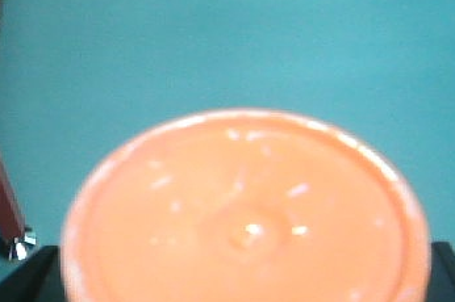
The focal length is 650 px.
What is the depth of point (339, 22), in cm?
177.4
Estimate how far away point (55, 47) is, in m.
1.688
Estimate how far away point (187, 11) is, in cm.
180.1
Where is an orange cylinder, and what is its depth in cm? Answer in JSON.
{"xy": [246, 237], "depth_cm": 9.4}
